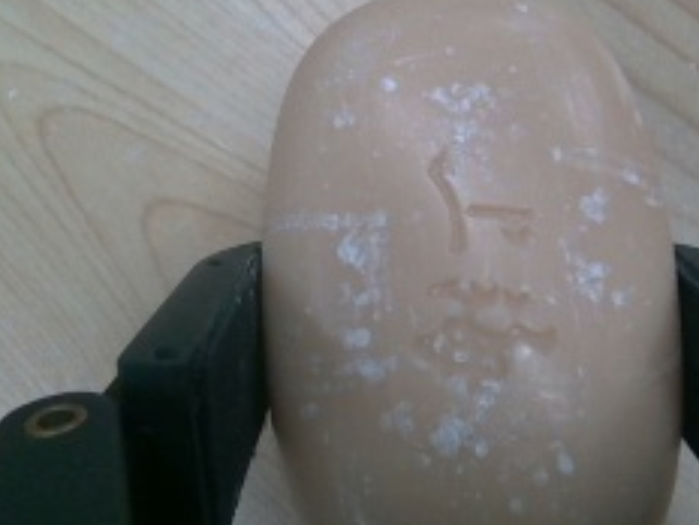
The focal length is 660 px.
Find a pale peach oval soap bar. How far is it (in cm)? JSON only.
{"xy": [471, 309], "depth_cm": 6.9}
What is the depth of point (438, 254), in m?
0.07
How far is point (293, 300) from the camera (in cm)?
7.6
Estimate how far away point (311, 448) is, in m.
0.07
